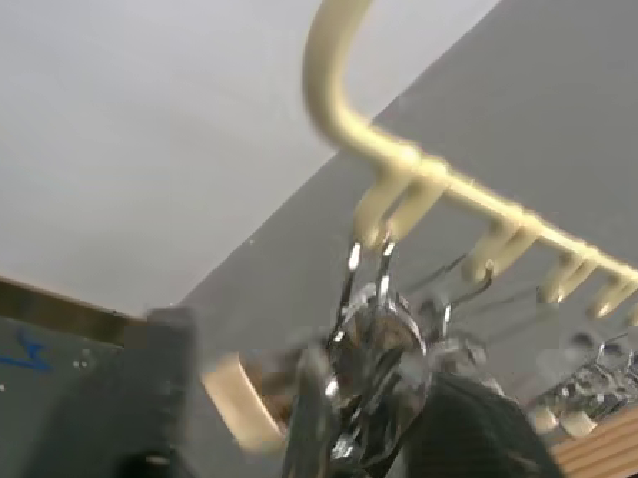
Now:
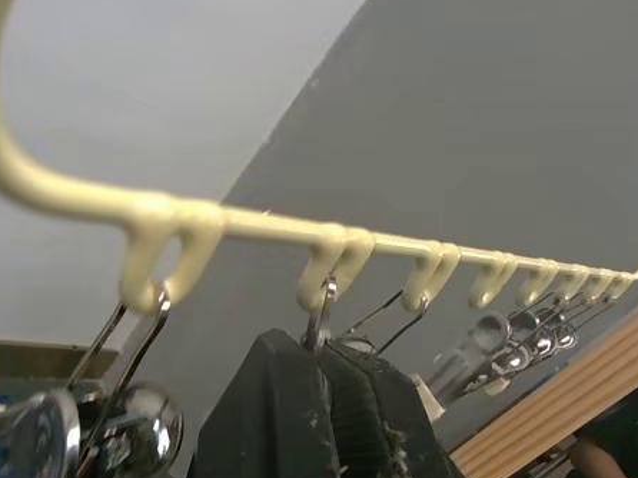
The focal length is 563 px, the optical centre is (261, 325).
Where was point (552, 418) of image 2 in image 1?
[586, 468]
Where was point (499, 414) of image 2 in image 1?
hidden
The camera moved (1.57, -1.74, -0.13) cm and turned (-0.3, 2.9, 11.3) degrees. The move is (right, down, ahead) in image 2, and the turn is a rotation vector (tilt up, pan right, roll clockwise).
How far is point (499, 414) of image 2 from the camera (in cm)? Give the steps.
Match in image 1: hidden, so can't triangulate
Estimated depth ≈ 52.4 cm
